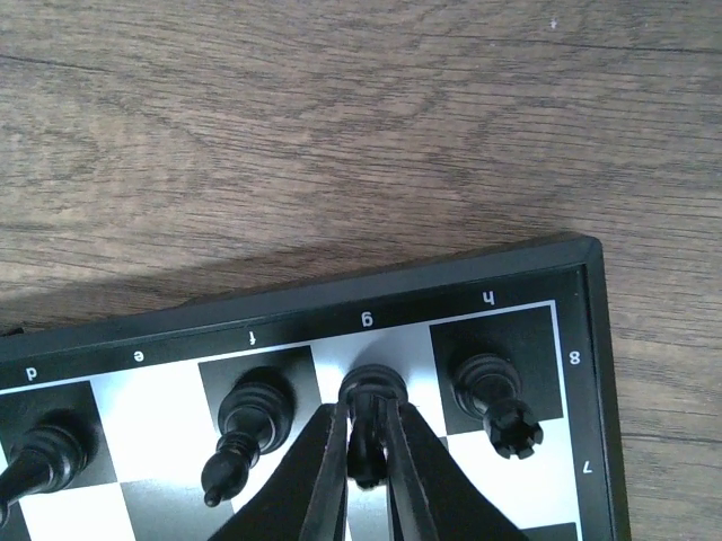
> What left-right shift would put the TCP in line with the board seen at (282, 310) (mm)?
22 millimeters left
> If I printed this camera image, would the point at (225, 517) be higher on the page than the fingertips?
no
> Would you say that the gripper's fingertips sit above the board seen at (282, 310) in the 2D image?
no
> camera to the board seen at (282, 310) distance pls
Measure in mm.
approximately 116 millimeters
